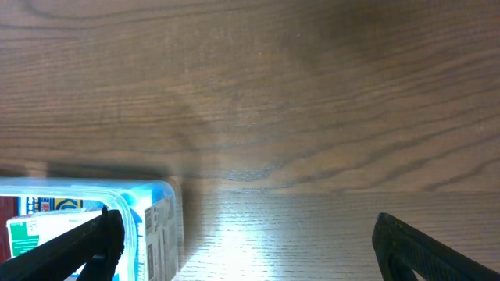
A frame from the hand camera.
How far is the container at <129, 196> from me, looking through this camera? ~22.4 cm
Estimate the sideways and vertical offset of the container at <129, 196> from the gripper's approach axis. 10.6 cm to the left; 6.8 cm down
